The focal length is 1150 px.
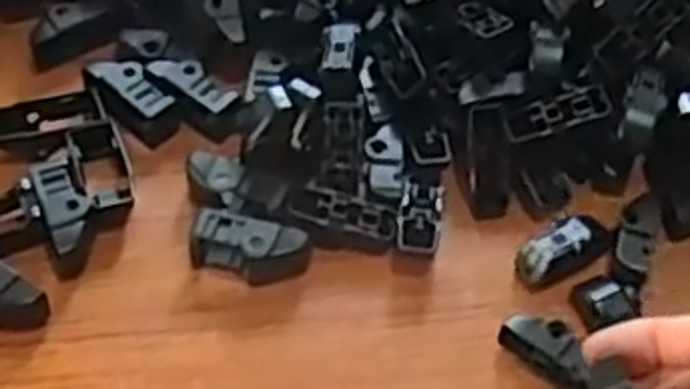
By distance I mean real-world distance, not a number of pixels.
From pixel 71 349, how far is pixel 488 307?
17.3 cm

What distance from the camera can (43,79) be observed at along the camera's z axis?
565mm

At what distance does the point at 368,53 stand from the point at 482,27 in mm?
59

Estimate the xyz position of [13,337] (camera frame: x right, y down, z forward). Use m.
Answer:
(-0.133, 0.057, 0.475)

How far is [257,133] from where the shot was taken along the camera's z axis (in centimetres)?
50.3

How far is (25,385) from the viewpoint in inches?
18.17

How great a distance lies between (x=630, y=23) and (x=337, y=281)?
177 mm

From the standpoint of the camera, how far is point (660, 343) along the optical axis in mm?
399

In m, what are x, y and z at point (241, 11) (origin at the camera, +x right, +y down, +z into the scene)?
(-0.049, -0.087, 0.541)

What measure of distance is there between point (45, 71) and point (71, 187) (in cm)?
9.3

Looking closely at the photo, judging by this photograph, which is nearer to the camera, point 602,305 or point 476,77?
point 602,305

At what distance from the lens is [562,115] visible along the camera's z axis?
1.694 ft

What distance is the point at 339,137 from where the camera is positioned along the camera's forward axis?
0.523 metres

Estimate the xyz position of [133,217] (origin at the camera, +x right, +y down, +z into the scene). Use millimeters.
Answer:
(-93, 10, 515)

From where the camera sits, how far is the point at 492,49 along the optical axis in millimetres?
539

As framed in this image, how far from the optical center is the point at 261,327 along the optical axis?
48.5 cm

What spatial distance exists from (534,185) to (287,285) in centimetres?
11.9

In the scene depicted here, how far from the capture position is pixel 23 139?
52.5 cm

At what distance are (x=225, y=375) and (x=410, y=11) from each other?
202mm
